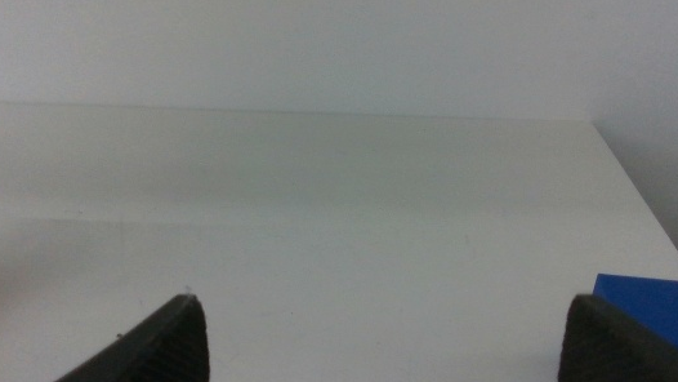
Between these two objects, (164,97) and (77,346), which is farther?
(164,97)

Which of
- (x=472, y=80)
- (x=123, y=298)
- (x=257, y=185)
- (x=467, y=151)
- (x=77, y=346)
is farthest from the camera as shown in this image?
(x=472, y=80)

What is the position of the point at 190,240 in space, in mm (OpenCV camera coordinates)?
(-110, 37, 437)

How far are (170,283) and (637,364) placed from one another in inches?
13.66

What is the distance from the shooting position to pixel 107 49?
63.3 centimetres

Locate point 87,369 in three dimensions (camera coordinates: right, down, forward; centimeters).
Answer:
(-3.7, 2.6, 8.8)

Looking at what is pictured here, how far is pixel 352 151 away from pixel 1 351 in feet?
1.08

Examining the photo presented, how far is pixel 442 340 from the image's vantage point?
1.160 feet

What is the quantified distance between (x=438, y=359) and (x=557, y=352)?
0.233ft

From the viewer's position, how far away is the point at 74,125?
1.939 feet

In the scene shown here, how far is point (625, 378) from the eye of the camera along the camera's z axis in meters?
0.09

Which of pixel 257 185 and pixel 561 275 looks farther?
pixel 257 185

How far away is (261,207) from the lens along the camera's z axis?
0.48 metres

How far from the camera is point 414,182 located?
1.690ft

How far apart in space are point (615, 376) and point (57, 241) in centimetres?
41.9

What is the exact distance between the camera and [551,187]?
511 mm

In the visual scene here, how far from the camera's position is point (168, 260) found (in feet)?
1.37

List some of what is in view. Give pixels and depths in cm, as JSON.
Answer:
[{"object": "blue cube", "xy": [658, 316], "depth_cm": 27.7}]
